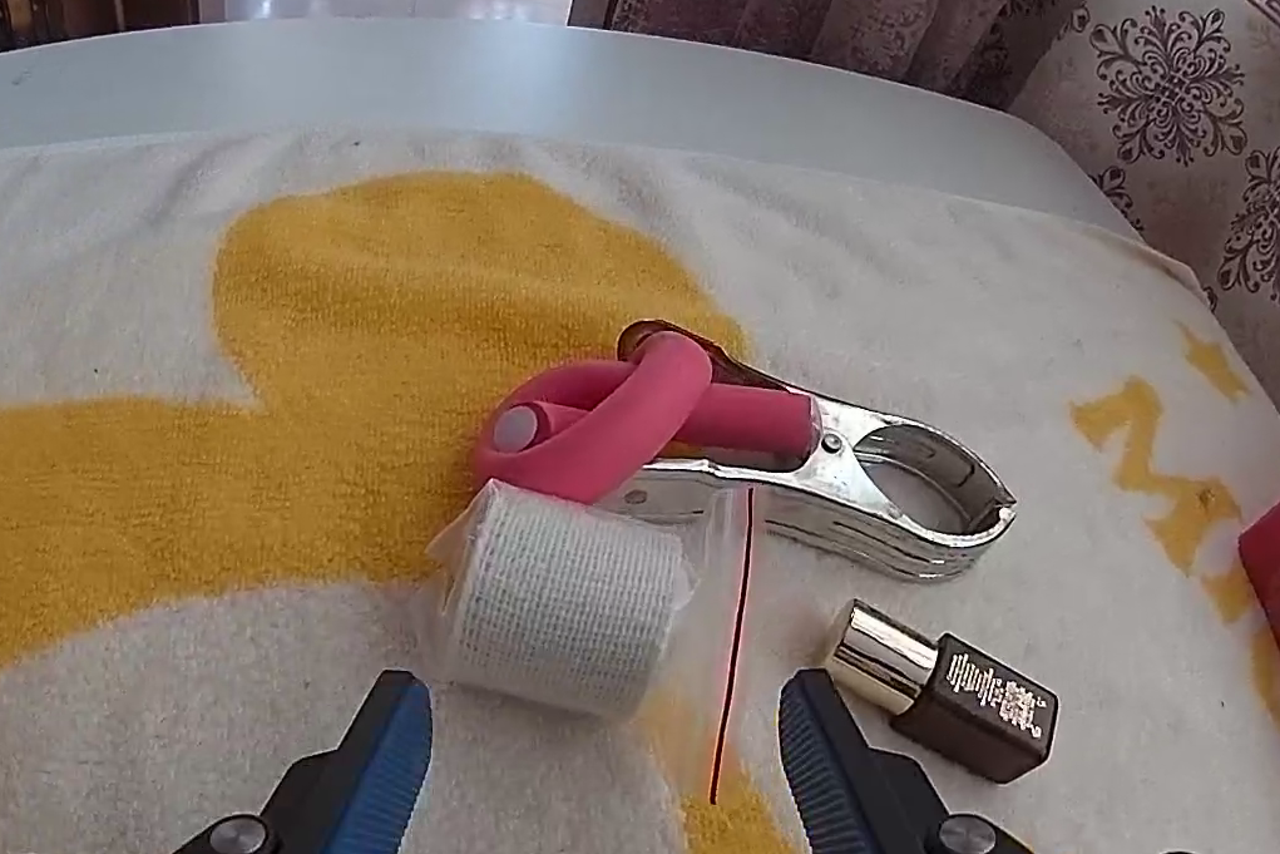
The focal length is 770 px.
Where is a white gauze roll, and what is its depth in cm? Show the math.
Location: (562, 596)
Edge pixels: (449, 574), (670, 635)
Size in pixels = √((670 - 449)² + (635 - 574)²) = 229 px
True size ≈ 4.0 cm
Distance = focal length × true size / size in pixels = 770 × 4.0 / 229 = 13.4 cm
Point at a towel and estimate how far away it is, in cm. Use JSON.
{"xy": [25, 499], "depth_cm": 15.0}
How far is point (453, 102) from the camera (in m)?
0.292
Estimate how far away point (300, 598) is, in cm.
15.4
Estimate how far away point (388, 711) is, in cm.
10.1
